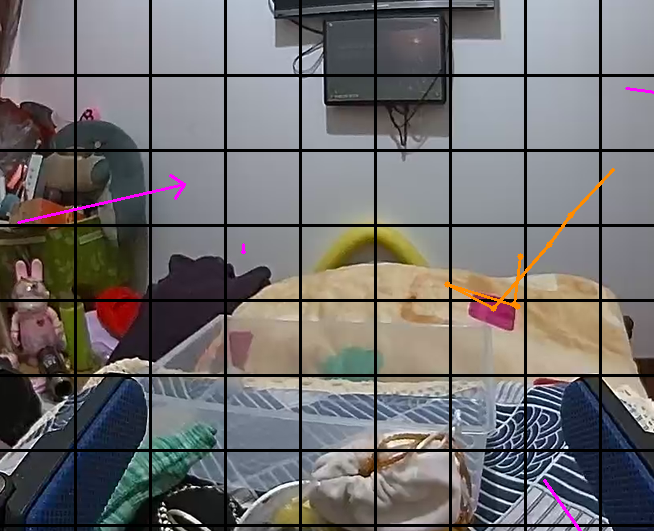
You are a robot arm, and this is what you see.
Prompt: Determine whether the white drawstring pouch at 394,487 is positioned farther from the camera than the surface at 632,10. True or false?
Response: False

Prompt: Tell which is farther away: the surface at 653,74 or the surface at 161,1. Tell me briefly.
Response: the surface at 161,1

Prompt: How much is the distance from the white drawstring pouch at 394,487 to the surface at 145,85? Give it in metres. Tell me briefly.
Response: Looks like 1.90 m.

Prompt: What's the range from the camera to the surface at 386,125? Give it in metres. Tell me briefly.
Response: Its depth is about 1.60 m.

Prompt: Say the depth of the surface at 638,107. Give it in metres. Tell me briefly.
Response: Its depth is about 1.36 m.

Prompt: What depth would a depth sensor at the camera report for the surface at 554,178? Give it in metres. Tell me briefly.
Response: Looks like 1.50 m.

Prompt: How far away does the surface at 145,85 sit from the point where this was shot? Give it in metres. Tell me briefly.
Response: Somewhere near 1.77 m.

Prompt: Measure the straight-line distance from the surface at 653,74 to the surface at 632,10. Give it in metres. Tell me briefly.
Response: The distance is about 0.23 m.

